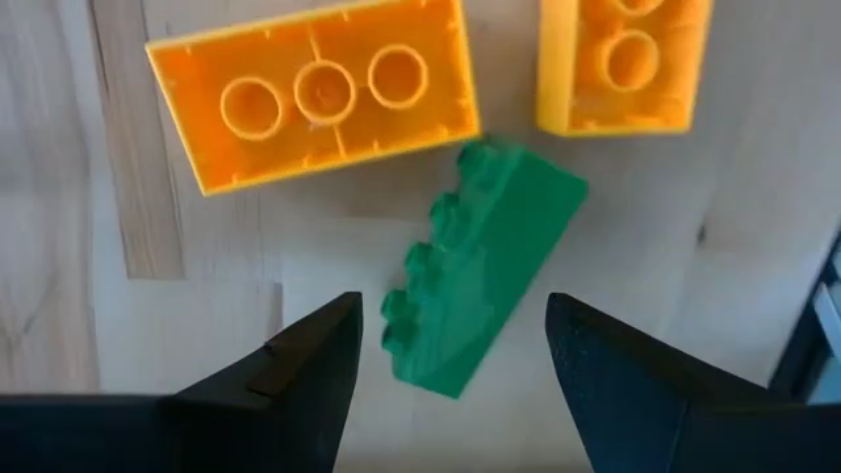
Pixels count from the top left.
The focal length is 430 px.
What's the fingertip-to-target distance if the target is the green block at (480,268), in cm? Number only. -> 1.4
